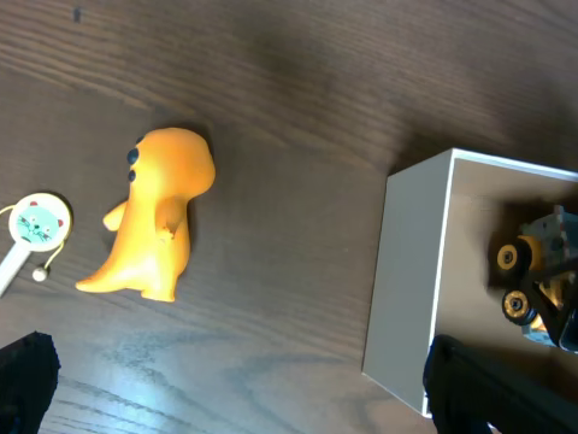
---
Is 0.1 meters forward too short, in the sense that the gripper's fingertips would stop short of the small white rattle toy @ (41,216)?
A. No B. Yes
B
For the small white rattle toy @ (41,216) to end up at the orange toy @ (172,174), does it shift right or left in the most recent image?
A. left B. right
B
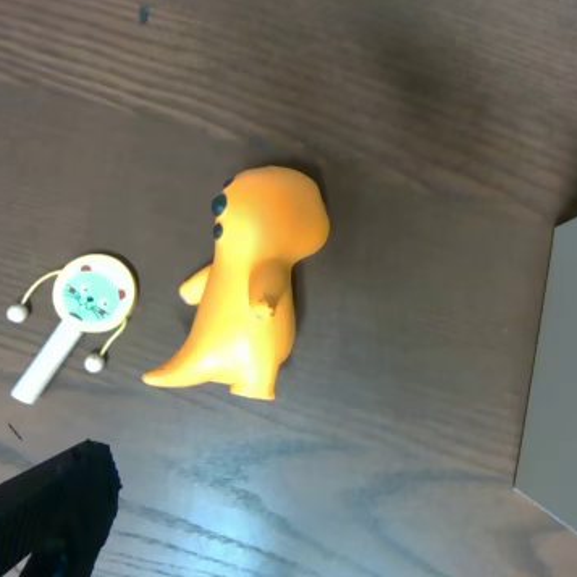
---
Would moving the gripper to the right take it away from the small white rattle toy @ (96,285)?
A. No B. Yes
B
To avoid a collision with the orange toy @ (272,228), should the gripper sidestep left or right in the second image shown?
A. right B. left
A
